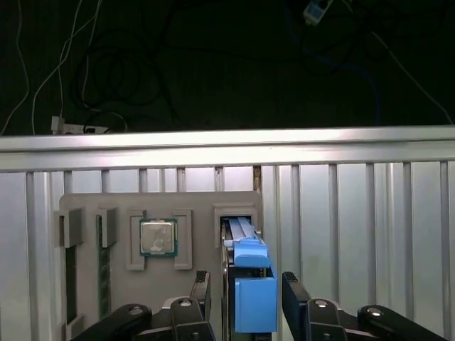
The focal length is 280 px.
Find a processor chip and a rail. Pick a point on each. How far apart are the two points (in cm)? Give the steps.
Processor chip: pixel (157, 236), depth ≈ 27.4 cm
Rail: pixel (227, 145), depth ≈ 29.5 cm
Difference across the image ≈ 11.4 cm
Depth difference = 29.5 − 27.4 = 2.1 cm
Total distance = √(difference across the image² + depth difference²) = √(11.4² + 2.1²) = 11.6 cm
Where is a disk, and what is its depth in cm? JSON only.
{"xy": [253, 288], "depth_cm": 13.6}
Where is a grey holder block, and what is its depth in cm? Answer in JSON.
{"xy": [200, 207], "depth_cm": 28.6}
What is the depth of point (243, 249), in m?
0.14
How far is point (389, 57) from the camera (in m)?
1.12
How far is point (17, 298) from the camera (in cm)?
29.3
